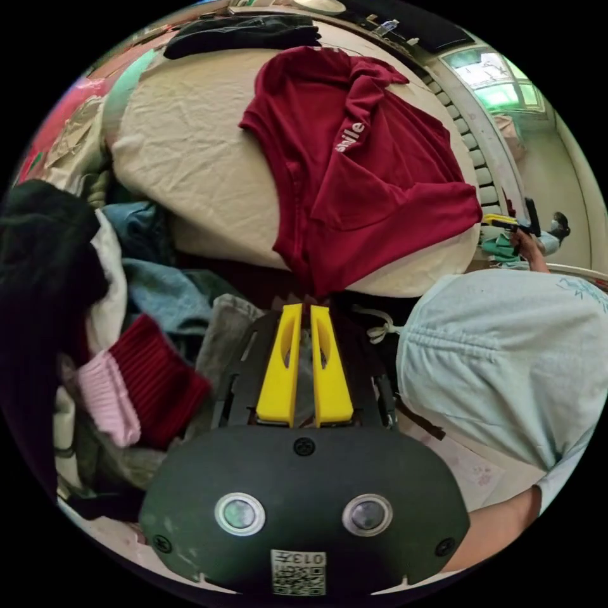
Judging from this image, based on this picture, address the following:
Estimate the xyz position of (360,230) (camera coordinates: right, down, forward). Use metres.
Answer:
(0.071, -0.105, 0.217)

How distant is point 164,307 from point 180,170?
0.164 meters

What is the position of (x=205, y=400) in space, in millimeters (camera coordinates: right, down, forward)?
(-84, 75, 122)

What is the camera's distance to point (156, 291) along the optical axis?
147 millimetres

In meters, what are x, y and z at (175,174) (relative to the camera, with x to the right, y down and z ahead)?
(-0.157, -0.160, 0.139)

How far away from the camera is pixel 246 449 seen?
0.044 meters

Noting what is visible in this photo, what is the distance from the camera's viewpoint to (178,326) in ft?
0.445

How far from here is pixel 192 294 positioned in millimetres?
154

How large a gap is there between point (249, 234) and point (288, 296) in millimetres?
136

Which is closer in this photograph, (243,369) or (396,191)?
(243,369)

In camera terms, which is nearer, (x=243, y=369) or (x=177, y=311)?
(x=243, y=369)

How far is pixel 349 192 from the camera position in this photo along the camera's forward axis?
0.208m

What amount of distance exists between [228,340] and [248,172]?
0.198 metres

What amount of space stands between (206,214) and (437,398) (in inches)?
15.77

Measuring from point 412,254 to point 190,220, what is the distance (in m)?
0.360

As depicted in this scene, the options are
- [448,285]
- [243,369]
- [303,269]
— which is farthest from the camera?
[448,285]

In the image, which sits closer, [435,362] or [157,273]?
[157,273]

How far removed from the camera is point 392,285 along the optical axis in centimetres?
28.9

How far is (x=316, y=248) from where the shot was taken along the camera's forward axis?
20.7 cm

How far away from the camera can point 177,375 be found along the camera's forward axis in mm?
100

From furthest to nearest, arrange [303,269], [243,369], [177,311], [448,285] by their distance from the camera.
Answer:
[448,285] > [303,269] > [177,311] > [243,369]

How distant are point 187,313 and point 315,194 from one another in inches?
7.79

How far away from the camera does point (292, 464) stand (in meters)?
0.041
